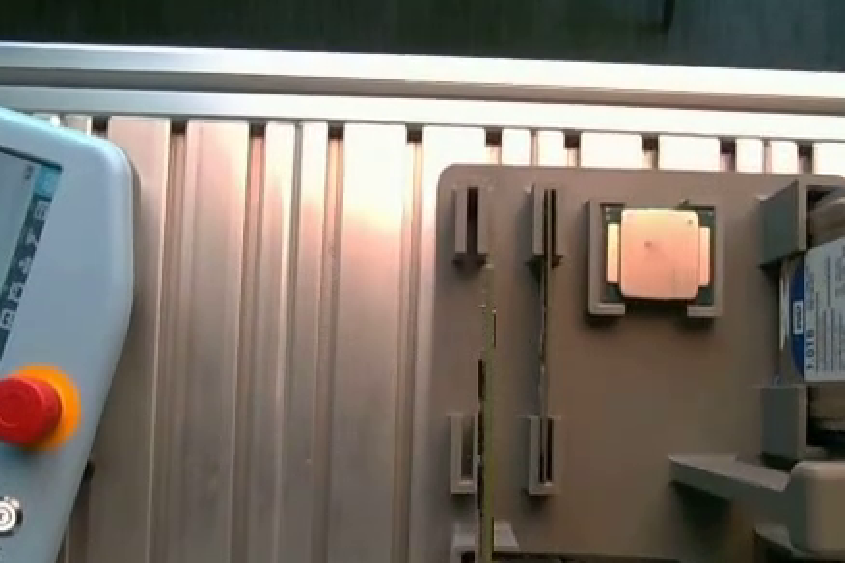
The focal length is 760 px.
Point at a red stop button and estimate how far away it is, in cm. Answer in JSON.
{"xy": [20, 411], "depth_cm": 31.5}
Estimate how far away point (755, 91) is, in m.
0.388
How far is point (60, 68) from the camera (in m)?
0.380
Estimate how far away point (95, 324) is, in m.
0.335
